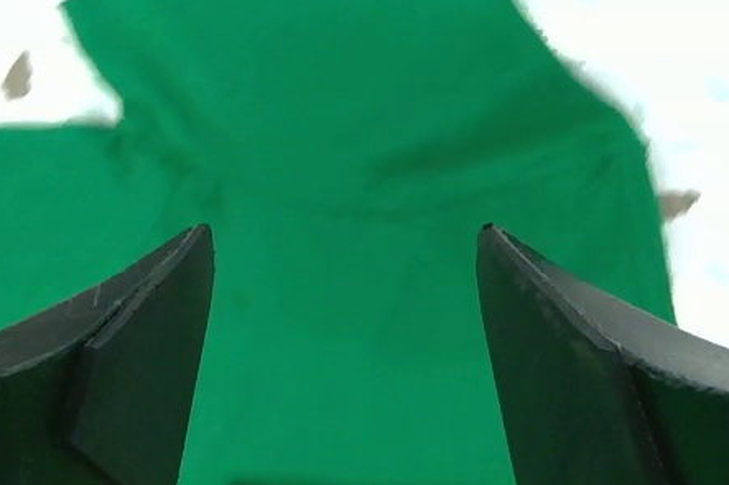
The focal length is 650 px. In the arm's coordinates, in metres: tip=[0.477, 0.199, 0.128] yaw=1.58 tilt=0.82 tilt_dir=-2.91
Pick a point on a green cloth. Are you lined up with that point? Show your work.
Green cloth: pixel (338, 84)
Going straight down, the gripper lands at: (409, 187)
Gap right in the image: about -0.027 m
Gap up in the image: about 0.040 m
Image right, in the arm's axes = (cos(yaw), sin(yaw)) = (cos(1.58), sin(1.58)) = (-0.009, 1.000)
Image up, in the arm's axes = (-sin(yaw), cos(yaw)) = (-1.000, -0.009)
Move = gap right * image right + gap up * image up = -0.027 * (-0.009, 1.000) + 0.040 * (-1.000, -0.009) = (-0.040, -0.027) m
Goal = tip + move = (0.477, 0.199) + (-0.040, -0.027) = (0.437, 0.172) m
Length of the move = sqrt((-0.040)^2 + (-0.027)^2) = 0.048 m
Lined up (within 0.02 m)? 0.048 >= 0.02, so no
